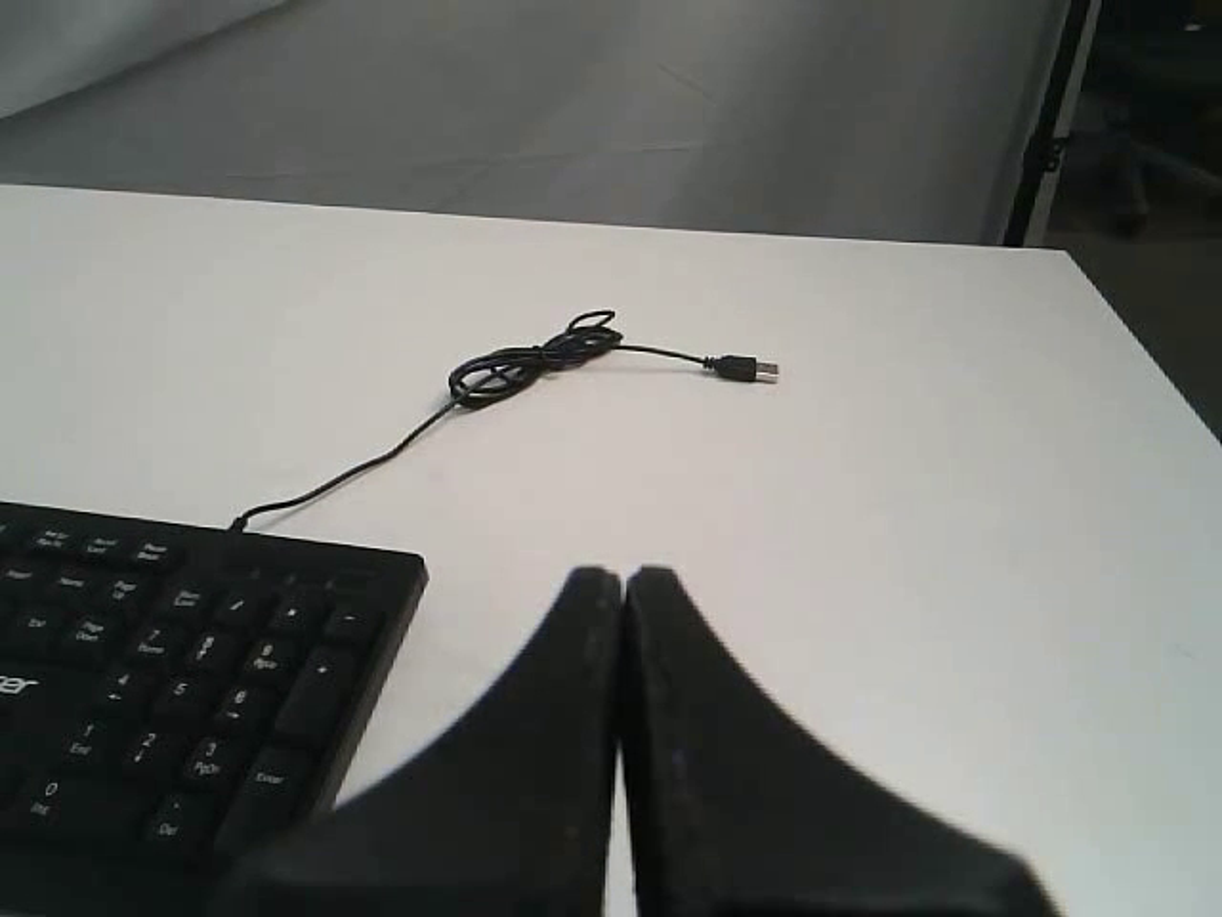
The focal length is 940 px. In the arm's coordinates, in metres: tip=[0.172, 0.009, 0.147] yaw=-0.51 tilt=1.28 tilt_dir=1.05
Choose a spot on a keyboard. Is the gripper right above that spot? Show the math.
Keyboard: at (193, 673)
Going straight down, the gripper lands: below the image
Gap right in the image ≈ -0.122 m
Gap up in the image ≈ 0.109 m
Image right, in the arm's axes = (cos(yaw), sin(yaw)) = (cos(-0.51), sin(-0.51)) = (0.873, -0.488)
Image up, in the arm's axes = (-sin(yaw), cos(yaw)) = (0.488, 0.873)
Move = gap right * image right + gap up * image up = -0.122 * (0.873, -0.488) + 0.109 * (0.488, 0.873) = (-0.053, 0.155) m
Target = tip + move = (0.172, 0.009) + (-0.053, 0.155) = (0.119, 0.164) m
Distance to move = sqrt((-0.053)^2 + 0.155^2) = 0.164 m
Lined up (within 0.02 m)? 0.164 >= 0.02, so no
